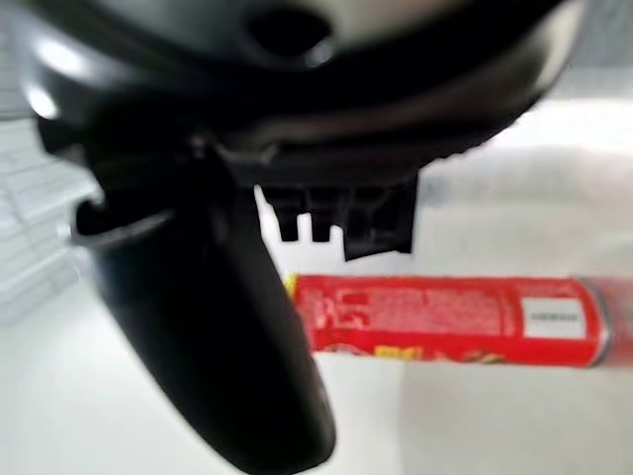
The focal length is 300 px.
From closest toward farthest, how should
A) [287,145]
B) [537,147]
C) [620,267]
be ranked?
[287,145] → [620,267] → [537,147]

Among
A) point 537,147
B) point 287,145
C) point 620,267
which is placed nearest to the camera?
point 287,145

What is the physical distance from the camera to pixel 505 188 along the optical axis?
0.28 m

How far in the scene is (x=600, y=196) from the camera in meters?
0.16

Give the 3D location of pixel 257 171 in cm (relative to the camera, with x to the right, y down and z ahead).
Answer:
(-1.2, -1.6, 6.2)

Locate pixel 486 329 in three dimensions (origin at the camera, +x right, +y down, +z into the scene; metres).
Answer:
(0.098, 0.046, 0.171)

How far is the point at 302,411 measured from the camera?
0.226 feet

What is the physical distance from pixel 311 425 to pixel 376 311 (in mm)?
124

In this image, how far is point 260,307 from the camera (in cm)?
6.0

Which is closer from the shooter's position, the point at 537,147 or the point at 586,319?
the point at 586,319

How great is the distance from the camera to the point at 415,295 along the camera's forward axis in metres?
0.19

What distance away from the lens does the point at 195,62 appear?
4.4 centimetres

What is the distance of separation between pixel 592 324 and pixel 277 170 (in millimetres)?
195

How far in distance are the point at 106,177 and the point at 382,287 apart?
170 millimetres

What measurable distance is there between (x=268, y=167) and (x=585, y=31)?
218 millimetres

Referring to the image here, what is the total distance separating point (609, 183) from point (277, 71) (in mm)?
198

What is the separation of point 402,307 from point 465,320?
36 millimetres

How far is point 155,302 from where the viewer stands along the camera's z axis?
0.170 ft

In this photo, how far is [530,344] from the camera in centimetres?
16.7

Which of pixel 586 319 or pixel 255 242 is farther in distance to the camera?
pixel 586 319

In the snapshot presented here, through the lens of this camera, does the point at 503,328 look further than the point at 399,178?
Yes

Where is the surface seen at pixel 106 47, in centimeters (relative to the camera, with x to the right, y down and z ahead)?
(-3.0, -2.8, 4.2)

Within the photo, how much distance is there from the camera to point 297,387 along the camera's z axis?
0.07 m
